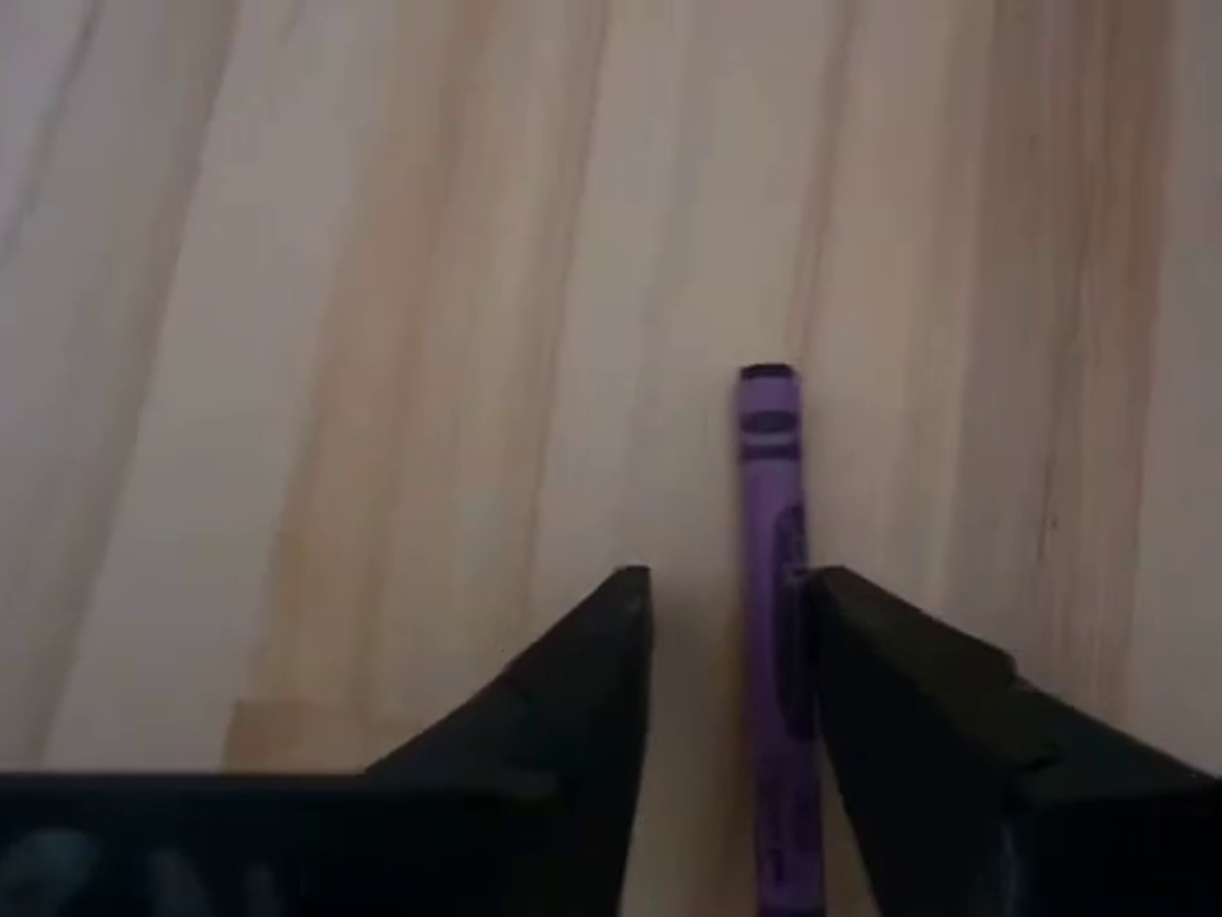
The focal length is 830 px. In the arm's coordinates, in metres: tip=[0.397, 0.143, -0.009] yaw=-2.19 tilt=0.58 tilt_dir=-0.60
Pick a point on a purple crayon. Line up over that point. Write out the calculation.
Purple crayon: at (770, 485)
Going straight down, the gripper lands at: (750, 610)
Error right in the picture: about 0.002 m
Error up in the picture: about 0.014 m
Picture right, in the arm's axes = (cos(yaw), sin(yaw)) = (cos(-2.19), sin(-2.19)) = (-0.580, -0.814)
Picture up, in the arm's axes = (-sin(yaw), cos(yaw)) = (0.814, -0.580)
Move = error right * picture right + error up * picture up = 0.002 * (-0.580, -0.814) + 0.014 * (0.814, -0.580) = (0.010, -0.010) m
Goal = tip + move = (0.397, 0.143) + (0.010, -0.010) = (0.407, 0.133) m
Distance to move = sqrt(0.010^2 + (-0.010)^2) = 0.014 m
Lined up before the move (within 0.02 m)? 0.014 < 0.02, so yes
